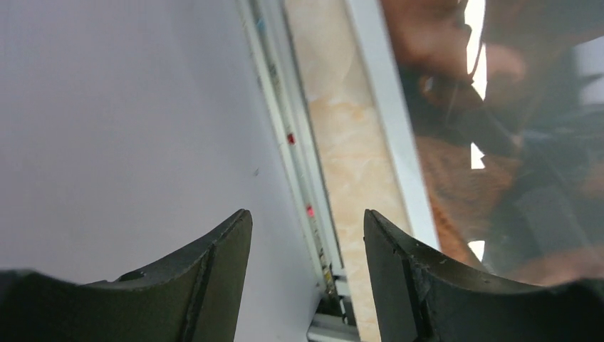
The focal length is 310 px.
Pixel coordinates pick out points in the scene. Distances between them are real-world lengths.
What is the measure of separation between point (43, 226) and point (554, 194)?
26.9 centimetres

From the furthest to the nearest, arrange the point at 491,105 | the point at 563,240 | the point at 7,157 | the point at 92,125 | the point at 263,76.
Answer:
the point at 263,76 → the point at 563,240 → the point at 491,105 → the point at 92,125 → the point at 7,157

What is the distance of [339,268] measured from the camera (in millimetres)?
318

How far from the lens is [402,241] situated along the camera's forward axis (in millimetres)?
96

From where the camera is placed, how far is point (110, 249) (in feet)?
0.496

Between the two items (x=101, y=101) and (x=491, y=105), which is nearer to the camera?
(x=101, y=101)

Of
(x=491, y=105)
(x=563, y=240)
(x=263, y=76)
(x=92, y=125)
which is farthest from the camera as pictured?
(x=263, y=76)

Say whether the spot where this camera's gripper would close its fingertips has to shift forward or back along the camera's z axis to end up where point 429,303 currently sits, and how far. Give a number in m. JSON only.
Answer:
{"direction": "back", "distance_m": 0.082}

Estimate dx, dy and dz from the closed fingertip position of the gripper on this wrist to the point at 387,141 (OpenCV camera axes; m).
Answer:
(0.055, -0.040, 0.061)

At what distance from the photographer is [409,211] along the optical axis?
0.231m

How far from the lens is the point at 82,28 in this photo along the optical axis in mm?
140

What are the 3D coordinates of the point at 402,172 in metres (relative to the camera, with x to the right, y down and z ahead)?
(0.068, 0.001, 0.217)

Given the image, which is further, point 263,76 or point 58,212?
point 263,76

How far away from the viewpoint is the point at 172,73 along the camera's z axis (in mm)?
185

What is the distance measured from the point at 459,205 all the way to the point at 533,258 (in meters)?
0.065

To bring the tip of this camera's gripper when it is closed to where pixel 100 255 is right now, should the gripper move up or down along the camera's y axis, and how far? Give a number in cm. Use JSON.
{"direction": "down", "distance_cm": 2.1}

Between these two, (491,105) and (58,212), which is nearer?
(58,212)

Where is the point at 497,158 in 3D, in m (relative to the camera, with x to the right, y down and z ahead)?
(0.118, -0.008, 0.190)

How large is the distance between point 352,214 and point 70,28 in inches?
8.27

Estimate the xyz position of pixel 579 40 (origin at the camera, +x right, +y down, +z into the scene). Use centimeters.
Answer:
(13.3, -6.3, 14.9)

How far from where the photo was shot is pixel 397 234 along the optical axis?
0.338ft

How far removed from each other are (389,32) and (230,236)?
0.477 ft

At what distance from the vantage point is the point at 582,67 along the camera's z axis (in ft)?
0.502

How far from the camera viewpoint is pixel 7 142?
116 millimetres

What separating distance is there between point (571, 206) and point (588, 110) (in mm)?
63

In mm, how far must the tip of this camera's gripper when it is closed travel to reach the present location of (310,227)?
184

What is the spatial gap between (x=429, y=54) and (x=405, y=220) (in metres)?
0.122
